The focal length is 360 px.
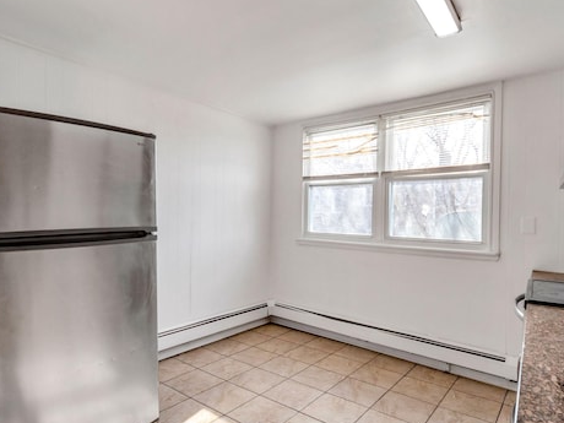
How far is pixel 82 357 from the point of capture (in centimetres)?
176

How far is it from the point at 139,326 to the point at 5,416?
25.8 inches

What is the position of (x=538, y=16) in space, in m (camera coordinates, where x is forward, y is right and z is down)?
(1.87, 1.33, -1.01)

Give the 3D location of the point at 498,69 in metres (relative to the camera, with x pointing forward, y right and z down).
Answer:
(2.56, 1.53, -1.01)

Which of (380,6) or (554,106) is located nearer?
(380,6)

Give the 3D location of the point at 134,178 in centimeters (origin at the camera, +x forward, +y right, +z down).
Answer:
(200, -82, -18)

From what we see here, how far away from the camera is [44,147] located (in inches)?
64.8

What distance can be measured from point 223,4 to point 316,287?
2.86m

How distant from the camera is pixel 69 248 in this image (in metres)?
1.72

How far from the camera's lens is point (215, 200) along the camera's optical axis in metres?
3.59

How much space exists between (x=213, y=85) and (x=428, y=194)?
2.07m

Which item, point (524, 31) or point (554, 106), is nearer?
point (524, 31)

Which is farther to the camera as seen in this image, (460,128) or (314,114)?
(314,114)

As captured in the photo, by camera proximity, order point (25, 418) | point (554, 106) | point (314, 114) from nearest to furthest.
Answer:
point (25, 418) → point (554, 106) → point (314, 114)

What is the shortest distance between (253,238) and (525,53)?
9.49ft

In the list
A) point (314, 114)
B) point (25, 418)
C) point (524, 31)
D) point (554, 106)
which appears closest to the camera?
point (25, 418)

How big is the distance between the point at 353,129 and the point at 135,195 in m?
2.41

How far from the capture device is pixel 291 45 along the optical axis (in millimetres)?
2233

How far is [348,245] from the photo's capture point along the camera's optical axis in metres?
3.63

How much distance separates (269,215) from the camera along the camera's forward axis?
4288 millimetres

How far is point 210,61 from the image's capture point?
98.0 inches

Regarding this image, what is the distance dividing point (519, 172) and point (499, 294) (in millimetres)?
943

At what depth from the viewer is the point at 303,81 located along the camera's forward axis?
2.84 meters
